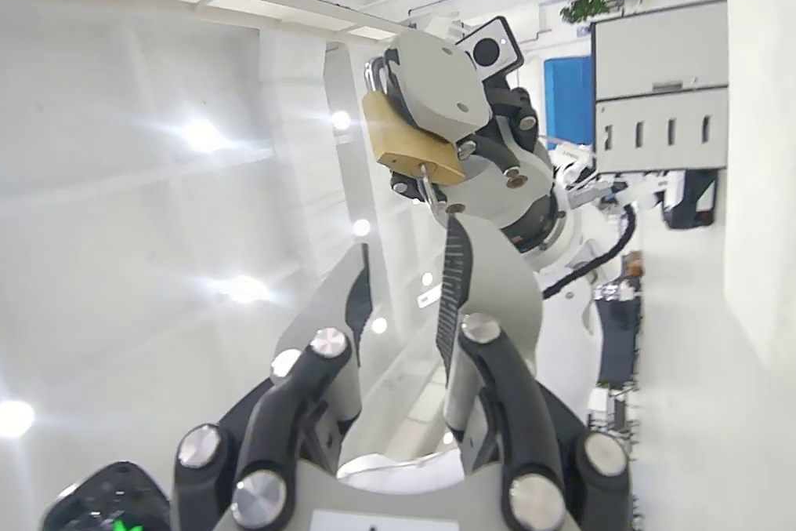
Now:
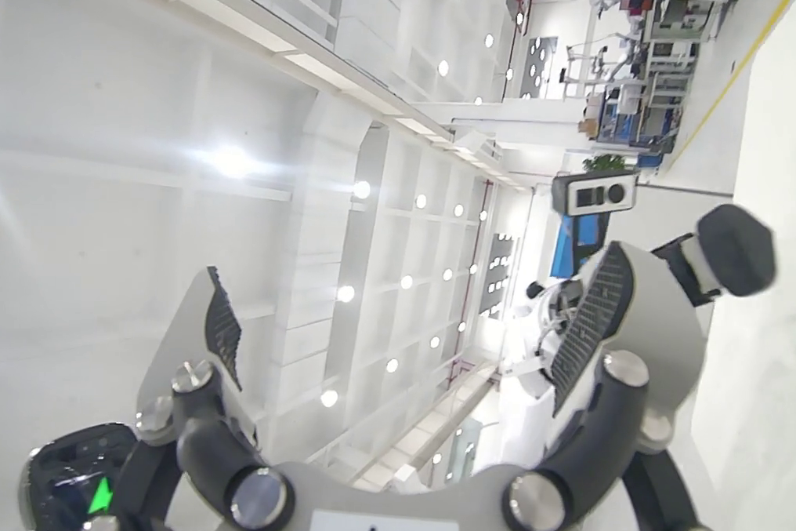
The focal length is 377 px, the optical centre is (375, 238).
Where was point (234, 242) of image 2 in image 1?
[234, 216]
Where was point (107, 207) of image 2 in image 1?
[99, 225]
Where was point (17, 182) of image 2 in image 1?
[5, 232]
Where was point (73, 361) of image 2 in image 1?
[132, 373]
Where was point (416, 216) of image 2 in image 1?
hidden
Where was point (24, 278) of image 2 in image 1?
[55, 318]
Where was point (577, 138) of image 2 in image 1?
out of view
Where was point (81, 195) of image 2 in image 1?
[69, 223]
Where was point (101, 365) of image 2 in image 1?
[159, 369]
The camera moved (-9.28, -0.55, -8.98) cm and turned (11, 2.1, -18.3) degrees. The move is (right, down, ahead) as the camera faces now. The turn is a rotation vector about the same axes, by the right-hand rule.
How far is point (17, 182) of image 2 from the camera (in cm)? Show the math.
In image 1: (5, 232)
Lens distortion: too large to triangulate
Depth ~ 256.5 cm
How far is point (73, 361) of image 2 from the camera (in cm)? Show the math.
In image 1: (132, 373)
Lens distortion: too large to triangulate
Depth ~ 294.9 cm
